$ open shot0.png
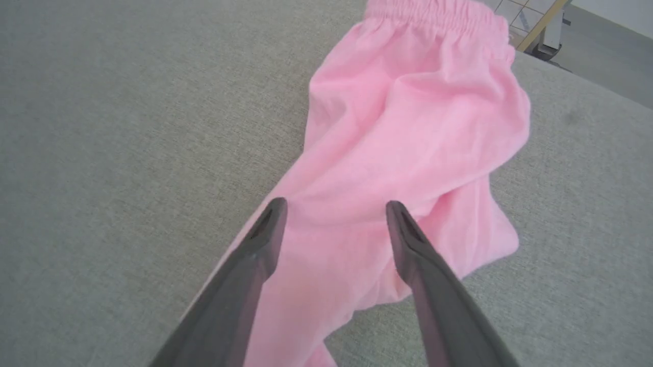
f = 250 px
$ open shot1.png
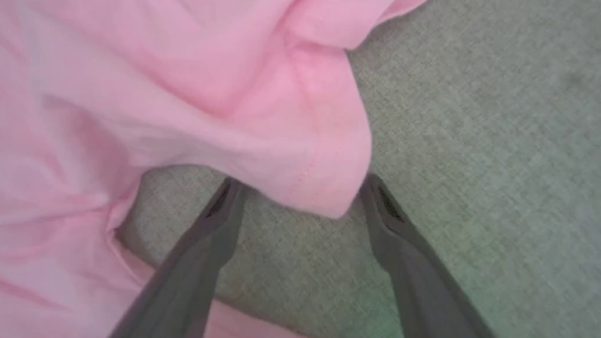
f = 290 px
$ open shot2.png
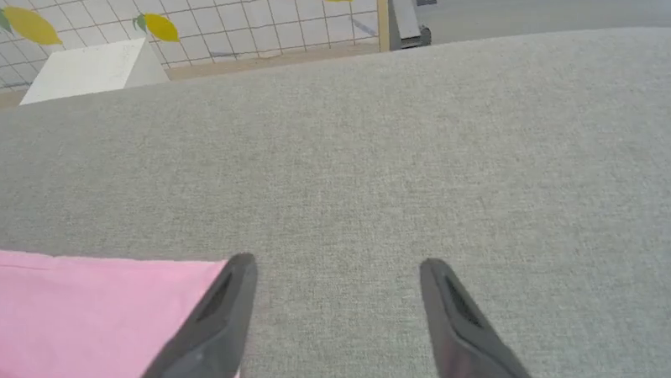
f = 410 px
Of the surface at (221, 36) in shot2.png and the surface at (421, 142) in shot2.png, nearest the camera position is the surface at (421, 142) in shot2.png.
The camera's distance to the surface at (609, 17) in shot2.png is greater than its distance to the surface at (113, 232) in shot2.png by 61.6 centimeters.
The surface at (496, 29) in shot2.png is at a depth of 89.0 centimeters.
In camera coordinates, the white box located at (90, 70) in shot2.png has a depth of 78.1 centimeters.
